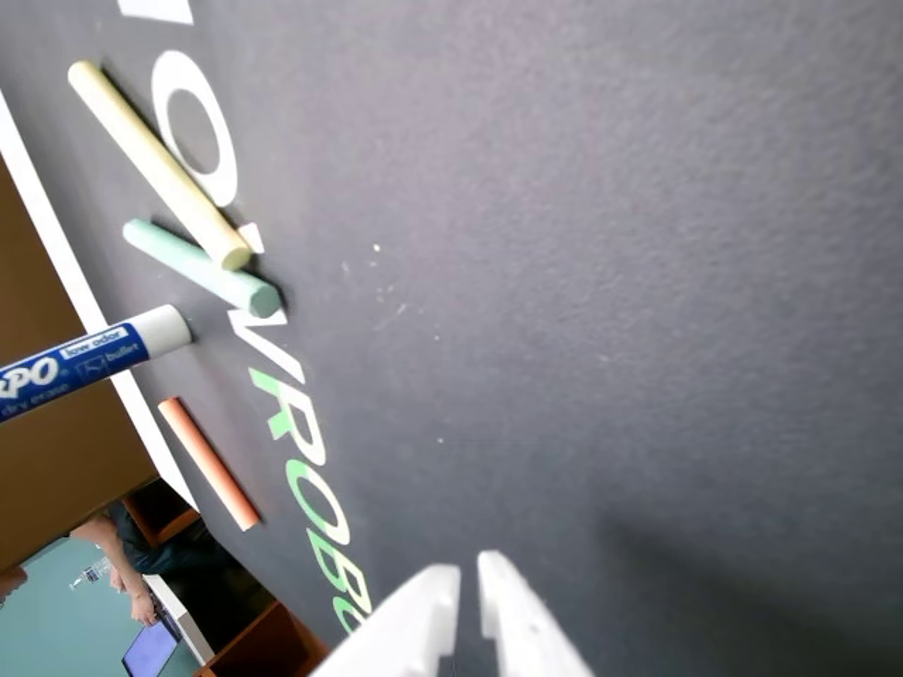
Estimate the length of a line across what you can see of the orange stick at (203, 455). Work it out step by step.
True span ≈ 8.0 cm
Edges: (166, 400), (251, 524)
Span in the image = sqrt((251 - 166)^2 + (524 - 400)^2) = 150 px
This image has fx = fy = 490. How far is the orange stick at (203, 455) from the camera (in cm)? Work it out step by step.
Distance from the camera = focal length * true span / span in the image = 490 * 8.0 / 150 = 26.1 cm
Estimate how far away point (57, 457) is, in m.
0.455
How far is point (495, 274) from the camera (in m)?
0.085
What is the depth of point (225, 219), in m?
0.141
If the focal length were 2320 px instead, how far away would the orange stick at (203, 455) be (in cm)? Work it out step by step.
Distance from the camera = focal length * true span / span in the image = 2320 * 8.0 / 150 = 123.7 cm
